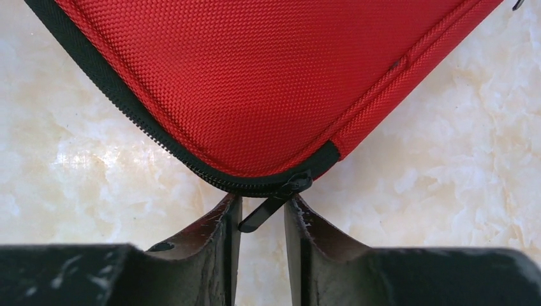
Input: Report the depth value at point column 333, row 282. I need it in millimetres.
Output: I'd estimate 50 mm.
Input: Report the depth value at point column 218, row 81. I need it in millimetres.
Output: I'd estimate 103 mm.
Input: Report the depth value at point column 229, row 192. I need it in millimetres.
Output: I'd estimate 118 mm.
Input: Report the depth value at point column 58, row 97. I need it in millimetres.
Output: I'd estimate 180 mm.
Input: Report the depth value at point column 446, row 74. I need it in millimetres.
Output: I'd estimate 242 mm.
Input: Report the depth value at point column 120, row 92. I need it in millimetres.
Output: I'd estimate 97 mm.
